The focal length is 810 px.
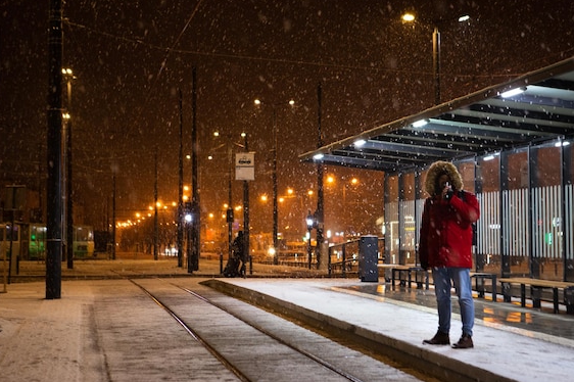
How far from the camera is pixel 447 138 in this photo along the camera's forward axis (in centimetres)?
1754

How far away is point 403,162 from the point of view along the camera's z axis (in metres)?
21.8

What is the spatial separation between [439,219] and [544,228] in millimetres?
7241

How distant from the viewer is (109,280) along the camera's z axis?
2878 centimetres

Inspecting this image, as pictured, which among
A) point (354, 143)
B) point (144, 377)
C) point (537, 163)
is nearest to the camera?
point (144, 377)

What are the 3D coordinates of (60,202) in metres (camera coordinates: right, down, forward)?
(-4.83, 0.25, 17.24)

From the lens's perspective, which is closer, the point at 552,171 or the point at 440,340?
the point at 440,340

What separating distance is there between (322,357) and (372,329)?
3.96 ft

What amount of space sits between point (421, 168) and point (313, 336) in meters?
10.4

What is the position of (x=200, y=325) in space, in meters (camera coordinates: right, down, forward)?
(-1.43, 2.22, 13.32)

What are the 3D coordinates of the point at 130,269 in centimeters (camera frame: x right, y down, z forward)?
(-770, 384, 3960)

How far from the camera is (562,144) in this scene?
587 inches

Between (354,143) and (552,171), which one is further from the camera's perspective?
(354,143)

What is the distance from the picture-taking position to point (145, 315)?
14961 mm

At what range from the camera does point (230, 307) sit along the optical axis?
17.0m

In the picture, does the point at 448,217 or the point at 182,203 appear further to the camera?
the point at 182,203

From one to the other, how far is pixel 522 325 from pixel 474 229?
240 cm

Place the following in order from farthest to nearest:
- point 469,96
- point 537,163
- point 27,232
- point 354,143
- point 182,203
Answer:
point 27,232
point 182,203
point 354,143
point 537,163
point 469,96

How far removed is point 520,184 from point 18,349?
35.5 feet

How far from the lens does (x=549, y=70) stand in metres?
11.1

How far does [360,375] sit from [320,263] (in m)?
29.8

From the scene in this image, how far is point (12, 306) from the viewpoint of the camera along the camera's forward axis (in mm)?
15475

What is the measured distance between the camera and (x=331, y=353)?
10119 millimetres
